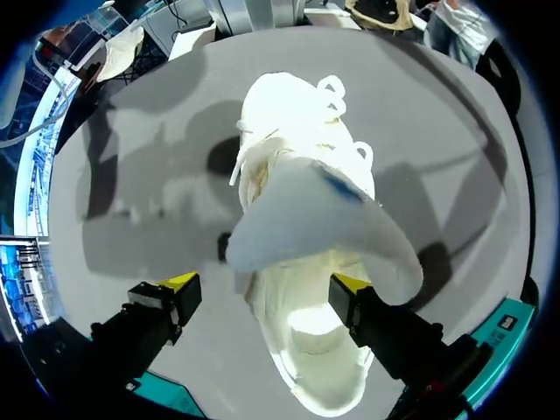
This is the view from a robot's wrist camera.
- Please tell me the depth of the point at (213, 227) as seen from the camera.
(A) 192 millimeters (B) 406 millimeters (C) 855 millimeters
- (A)
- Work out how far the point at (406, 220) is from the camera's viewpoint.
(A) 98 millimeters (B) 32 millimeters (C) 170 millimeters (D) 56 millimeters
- (C)
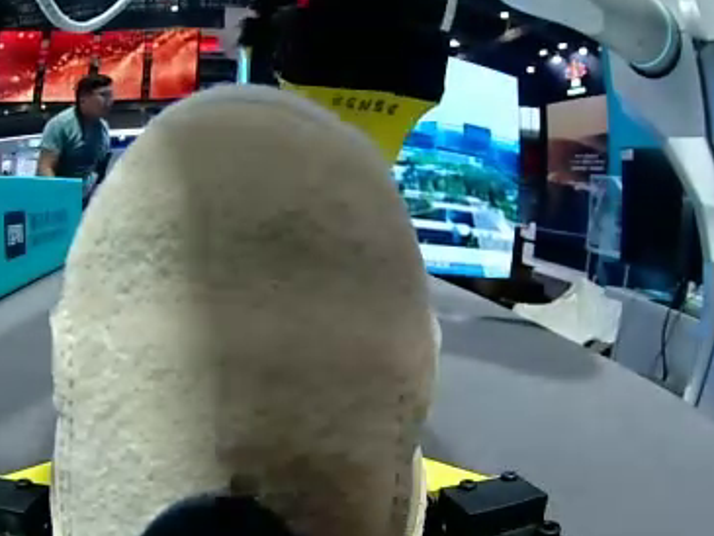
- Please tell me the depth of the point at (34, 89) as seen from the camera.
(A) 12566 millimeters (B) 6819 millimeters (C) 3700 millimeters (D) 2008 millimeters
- (C)
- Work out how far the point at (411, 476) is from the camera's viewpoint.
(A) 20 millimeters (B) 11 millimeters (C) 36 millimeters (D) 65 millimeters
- (D)
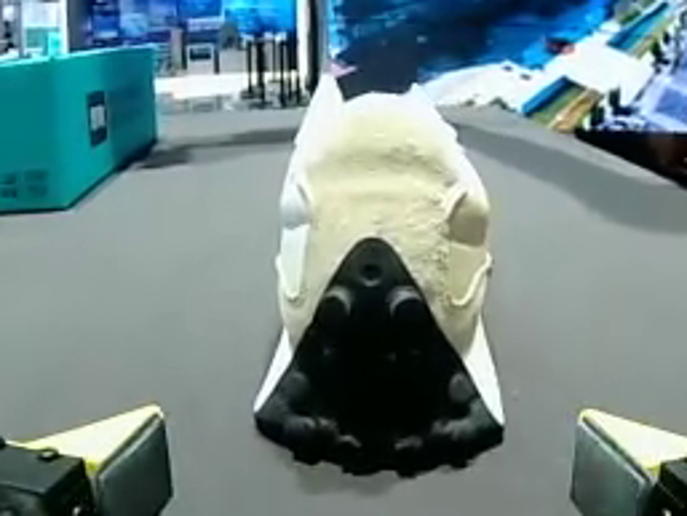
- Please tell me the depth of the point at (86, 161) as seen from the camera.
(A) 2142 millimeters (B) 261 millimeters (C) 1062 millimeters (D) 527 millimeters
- (D)
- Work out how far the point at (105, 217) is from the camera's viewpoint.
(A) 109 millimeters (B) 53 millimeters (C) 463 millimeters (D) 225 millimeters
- (C)
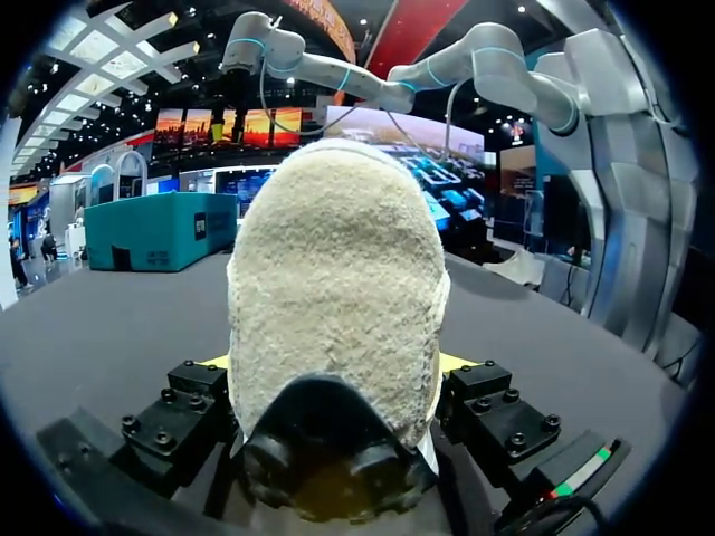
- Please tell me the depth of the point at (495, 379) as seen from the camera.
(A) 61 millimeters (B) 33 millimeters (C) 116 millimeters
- (A)
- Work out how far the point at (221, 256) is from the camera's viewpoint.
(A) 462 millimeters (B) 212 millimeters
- (A)
